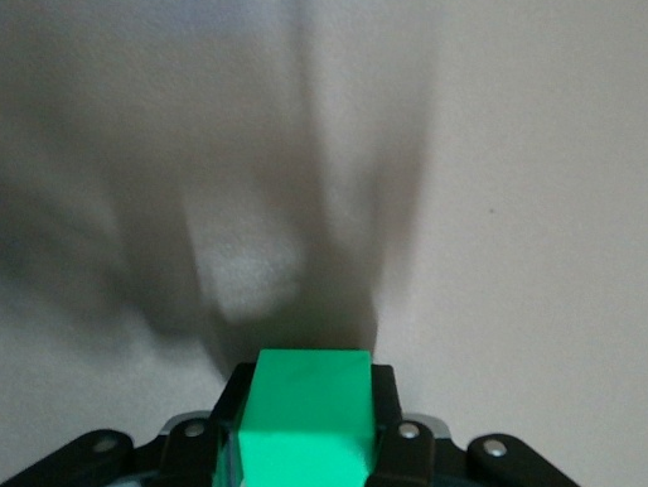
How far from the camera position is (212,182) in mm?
137

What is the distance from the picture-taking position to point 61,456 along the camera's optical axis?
109 millimetres

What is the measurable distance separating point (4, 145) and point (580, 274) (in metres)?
0.18

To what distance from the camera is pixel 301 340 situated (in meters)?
0.16

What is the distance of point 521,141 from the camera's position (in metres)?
0.15

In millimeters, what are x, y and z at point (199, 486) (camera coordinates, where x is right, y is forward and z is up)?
(-23, 92, -45)

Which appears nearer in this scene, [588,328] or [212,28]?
[212,28]

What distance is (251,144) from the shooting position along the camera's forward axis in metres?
0.14

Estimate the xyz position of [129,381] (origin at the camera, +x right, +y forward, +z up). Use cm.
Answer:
(-6.1, 15.7, -4.3)

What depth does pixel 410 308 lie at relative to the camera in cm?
16.5

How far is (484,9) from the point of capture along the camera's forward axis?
13.0 cm

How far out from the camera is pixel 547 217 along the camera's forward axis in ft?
0.52

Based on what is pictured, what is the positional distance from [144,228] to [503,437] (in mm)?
107

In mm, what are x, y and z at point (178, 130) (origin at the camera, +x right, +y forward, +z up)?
(-38, 130, 30)

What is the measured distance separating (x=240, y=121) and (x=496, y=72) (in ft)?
0.24

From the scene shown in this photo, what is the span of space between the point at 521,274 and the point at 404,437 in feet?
0.26

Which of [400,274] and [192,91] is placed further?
[400,274]

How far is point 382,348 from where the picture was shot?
169mm

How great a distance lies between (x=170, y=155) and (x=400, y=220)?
7.0 cm

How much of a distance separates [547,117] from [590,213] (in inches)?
1.56
